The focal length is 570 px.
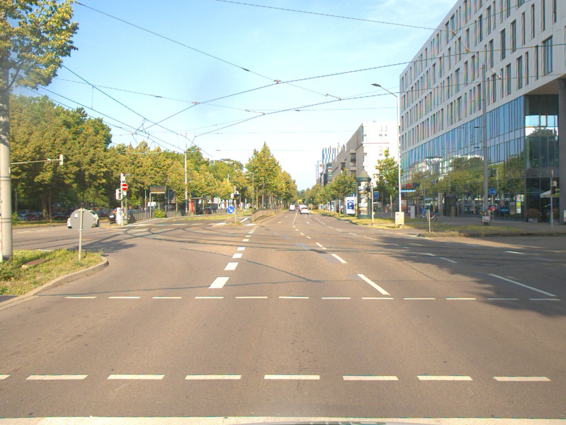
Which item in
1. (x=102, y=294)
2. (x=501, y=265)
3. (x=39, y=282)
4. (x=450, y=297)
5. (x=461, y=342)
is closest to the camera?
(x=461, y=342)

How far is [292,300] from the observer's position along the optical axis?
9.13 metres

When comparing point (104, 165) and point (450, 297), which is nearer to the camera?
point (450, 297)

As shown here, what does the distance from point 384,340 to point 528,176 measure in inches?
1879

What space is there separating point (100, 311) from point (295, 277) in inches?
186

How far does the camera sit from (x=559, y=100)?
1696 inches

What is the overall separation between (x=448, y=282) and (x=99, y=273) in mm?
7534

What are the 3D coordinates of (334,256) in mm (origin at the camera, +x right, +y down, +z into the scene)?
(1469, 1217, 16395)

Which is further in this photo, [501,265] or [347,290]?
[501,265]

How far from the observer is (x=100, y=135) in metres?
78.5

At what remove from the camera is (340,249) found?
769 inches

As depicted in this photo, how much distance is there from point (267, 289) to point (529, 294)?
4.58 meters

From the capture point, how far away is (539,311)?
822 centimetres

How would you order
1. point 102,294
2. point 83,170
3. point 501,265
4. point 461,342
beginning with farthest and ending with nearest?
1. point 83,170
2. point 501,265
3. point 102,294
4. point 461,342

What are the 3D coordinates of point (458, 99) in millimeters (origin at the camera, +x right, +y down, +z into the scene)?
(22032, -13424, 70438)

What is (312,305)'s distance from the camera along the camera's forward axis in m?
8.60

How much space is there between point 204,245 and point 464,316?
50.7ft

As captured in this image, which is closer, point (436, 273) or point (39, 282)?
point (39, 282)

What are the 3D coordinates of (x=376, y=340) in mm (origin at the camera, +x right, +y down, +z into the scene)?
(1074, 1402, 6533)

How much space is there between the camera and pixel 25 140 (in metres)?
56.6

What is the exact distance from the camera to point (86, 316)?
803 cm

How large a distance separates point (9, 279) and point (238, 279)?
4.36 m

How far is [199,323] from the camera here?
7.55 meters
